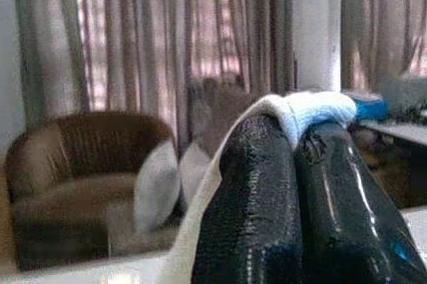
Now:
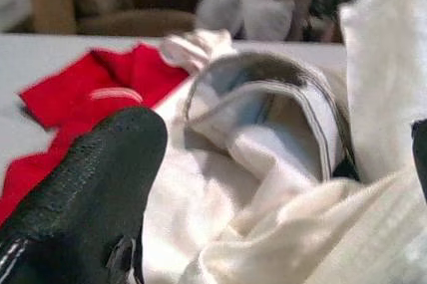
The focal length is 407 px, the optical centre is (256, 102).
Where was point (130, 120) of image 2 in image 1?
on the gripper
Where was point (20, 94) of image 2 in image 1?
out of view
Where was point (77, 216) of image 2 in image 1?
on the gripper
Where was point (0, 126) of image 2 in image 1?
out of view
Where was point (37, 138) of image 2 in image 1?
out of view
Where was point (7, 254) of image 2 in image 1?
on the gripper
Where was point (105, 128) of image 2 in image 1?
on the gripper
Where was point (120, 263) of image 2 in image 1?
on the gripper
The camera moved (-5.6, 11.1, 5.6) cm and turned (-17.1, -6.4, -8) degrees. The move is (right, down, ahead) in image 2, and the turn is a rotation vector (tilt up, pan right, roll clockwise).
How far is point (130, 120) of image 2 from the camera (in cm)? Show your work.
In image 1: it moves with the camera, so can't triangulate
Estimated depth ≈ 8.9 cm
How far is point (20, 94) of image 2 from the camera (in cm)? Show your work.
In image 1: out of view, so can't triangulate
Estimated depth ≈ 40.2 cm
